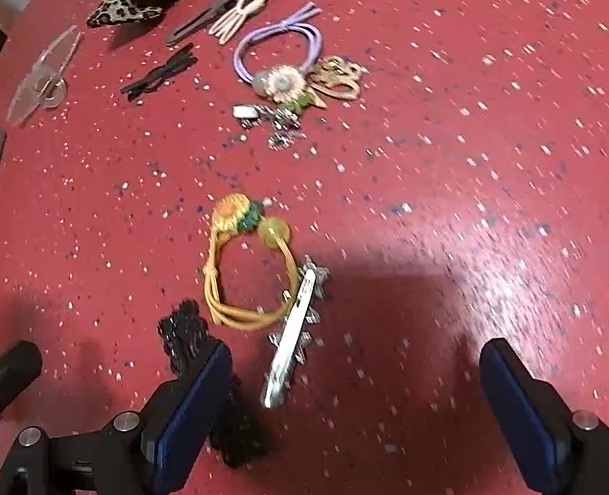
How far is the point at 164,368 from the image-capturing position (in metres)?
0.17

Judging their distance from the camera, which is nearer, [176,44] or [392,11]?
[392,11]

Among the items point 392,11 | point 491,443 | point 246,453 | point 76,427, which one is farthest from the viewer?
point 76,427

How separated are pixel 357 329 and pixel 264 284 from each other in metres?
0.04

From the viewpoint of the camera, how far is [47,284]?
218 mm

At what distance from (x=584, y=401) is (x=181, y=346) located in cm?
18.3

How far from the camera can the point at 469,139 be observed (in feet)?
0.48

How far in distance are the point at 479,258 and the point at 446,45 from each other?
0.11 meters

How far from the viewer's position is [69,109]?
246mm

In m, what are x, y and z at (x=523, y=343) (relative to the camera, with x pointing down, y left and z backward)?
(0.039, -0.086, -0.127)

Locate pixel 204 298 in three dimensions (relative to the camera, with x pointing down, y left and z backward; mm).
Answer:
(24, 48, -173)

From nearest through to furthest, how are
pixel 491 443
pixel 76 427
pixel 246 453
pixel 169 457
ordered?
pixel 169 457 < pixel 491 443 < pixel 246 453 < pixel 76 427

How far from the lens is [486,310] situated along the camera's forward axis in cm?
13.4

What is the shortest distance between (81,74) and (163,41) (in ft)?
0.31

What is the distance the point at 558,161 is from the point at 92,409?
0.932ft

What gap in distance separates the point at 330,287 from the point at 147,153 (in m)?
0.13

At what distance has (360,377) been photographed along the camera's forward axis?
0.475 feet

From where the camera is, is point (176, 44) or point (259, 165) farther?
point (176, 44)

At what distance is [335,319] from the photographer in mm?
152

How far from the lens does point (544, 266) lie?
5.08 inches

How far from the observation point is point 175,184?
190 mm

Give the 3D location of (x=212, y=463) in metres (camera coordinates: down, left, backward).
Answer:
(0.105, 0.048, -0.159)
